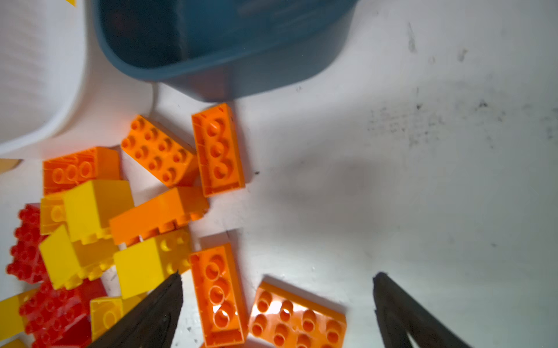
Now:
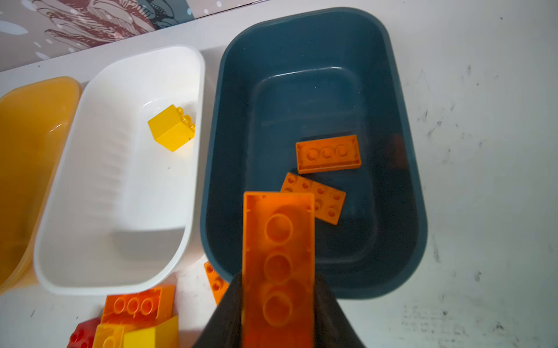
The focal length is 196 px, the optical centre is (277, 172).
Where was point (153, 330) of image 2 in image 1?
[90, 182]
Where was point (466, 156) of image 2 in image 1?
out of view
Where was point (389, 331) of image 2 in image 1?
[353, 141]
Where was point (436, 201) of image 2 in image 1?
out of view
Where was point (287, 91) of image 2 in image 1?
out of view
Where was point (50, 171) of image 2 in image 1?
out of view
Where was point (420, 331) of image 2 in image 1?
[388, 132]
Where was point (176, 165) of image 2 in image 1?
hidden
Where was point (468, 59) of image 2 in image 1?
out of view
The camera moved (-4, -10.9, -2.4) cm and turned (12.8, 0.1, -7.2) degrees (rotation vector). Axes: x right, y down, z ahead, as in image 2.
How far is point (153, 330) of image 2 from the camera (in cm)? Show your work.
In image 1: (90, 182)
Lens distortion: small, but non-square pixels can throw off triangulation
Depth by eye ≈ 17.5 cm
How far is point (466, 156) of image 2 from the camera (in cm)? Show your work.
In image 1: out of view, so can't triangulate
Depth by eye ≈ 19.4 cm
